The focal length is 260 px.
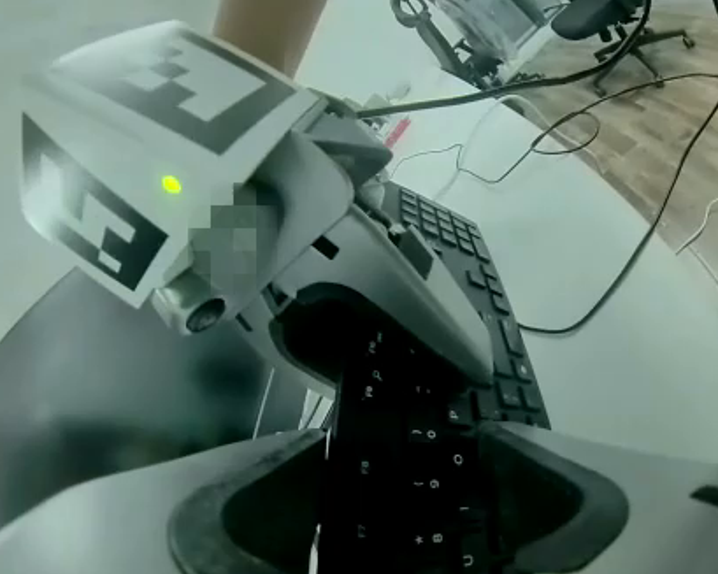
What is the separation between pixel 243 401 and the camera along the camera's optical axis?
1.175 ft

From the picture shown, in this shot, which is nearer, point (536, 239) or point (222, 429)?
point (536, 239)

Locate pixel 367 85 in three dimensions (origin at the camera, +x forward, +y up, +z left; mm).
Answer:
(2604, 2300, -32)

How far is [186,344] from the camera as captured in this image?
1.163 feet

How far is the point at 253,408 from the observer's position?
0.360 meters

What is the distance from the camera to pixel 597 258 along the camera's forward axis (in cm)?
15.0

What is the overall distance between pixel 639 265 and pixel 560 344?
0.081m

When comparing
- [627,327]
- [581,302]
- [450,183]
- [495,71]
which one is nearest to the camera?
[627,327]

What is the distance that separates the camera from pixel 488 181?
32.2 cm

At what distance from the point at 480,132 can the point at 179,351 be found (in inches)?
23.83

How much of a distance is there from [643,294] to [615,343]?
39 mm

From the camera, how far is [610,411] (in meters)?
0.105

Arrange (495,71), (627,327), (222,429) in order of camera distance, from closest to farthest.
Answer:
(627,327)
(222,429)
(495,71)

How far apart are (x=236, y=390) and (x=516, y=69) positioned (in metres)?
3.224

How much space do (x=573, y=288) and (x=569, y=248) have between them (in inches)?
1.54

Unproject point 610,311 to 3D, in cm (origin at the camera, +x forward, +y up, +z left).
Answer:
(12.9, -1.6, -16.7)

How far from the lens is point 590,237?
0.161 meters

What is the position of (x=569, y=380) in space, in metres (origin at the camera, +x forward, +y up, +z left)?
(0.137, -0.064, -0.140)

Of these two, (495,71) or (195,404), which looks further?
(495,71)

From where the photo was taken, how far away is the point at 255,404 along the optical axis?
365 mm

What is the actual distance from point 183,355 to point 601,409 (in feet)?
1.507

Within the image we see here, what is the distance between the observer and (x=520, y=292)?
0.207 metres

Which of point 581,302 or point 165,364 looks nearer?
point 581,302
